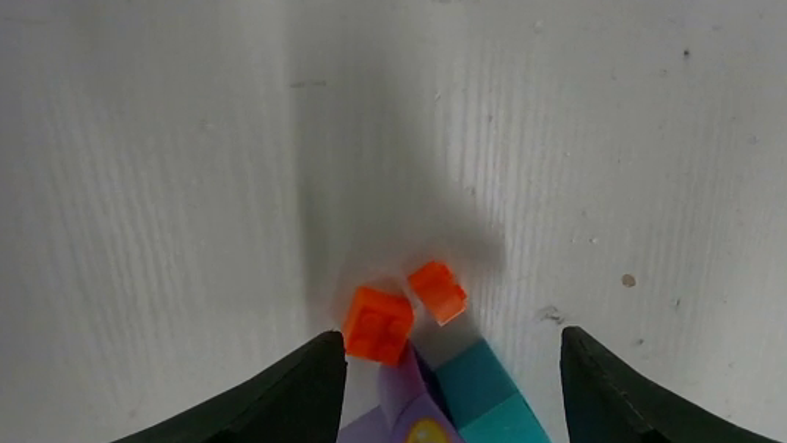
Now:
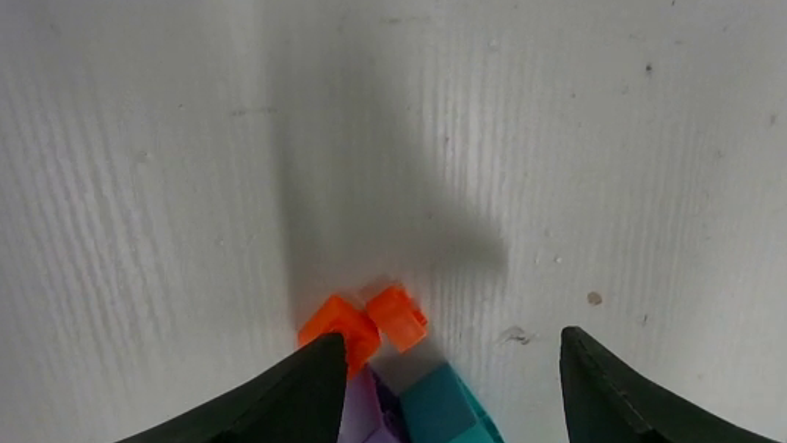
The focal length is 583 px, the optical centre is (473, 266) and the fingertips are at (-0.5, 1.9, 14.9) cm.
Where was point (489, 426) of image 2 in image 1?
[522, 403]
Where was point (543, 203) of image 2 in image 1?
[581, 183]
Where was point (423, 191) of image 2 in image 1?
[465, 168]
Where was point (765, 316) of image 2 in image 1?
out of view
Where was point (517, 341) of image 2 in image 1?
[552, 320]
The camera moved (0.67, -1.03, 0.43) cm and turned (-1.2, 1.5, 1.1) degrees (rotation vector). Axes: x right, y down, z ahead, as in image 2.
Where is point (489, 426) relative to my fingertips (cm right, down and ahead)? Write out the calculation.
Same point in image 1: (522, 403)
Lens distortion: small
With the camera's turn undone = (522, 403) rotated by (1.2, -1.5, -1.1) degrees = (509, 389)
Parallax in y = 389 − 426 = -37 px
Pixels from centre = 389 − 266 = 123 px
Depth = (focal length × move down − pixels from centre × move ahead) / parallax = (583 × (-1.03) − 123 × 0.43) / (-37) = (-600.49 − 52.89) / (-37) = -653.38 / (-37) = 17.7 cm
Right of the camera = (x − centre x) × depth / focal length = (489 − 473) × 17.7 / 583 = 0.5 cm
Down from the camera = (y − centre y) × depth / focal length = (426 − 266) × 17.7 / 583 = 4.9 cm
From the fingertips = (right, down, depth) − fingertips = (0.5, 4.9, 17.7) − (-0.5, 1.9, 14.9) = (1.0, 3.0, 2.8) cm
Between the fingers? no
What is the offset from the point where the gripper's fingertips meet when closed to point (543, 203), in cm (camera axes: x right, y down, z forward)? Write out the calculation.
Same point in image 1: (581, 183)
Lens distortion: small
With the camera's turn undone = (581, 183) rotated by (1.2, -1.5, -1.1) degrees = (564, 169)
Parallax in y = 169 − 203 = -34 px
Pixels from centre = 169 − 266 = -97 px
Depth = (focal length × move down − pixels from centre × move ahead) / parallax = (583 × (-1.03) − (-97) × 0.43) / (-34) = (-600.49 − (-41.71)) / (-34) = -558.78 / (-34) = 16.4 cm
Right of the camera = (x − centre x) × depth / focal length = (543 − 473) × 16.4 / 583 = 2.0 cm
Down from the camera = (y − centre y) × depth / focal length = (203 − 266) × 16.4 / 583 = -1.8 cm
From the fingertips = (right, down, depth) − fingertips = (2.0, -1.8, 16.4) − (-0.5, 1.9, 14.9) = (2.5, -3.7, 1.5) cm
Between the fingers? no
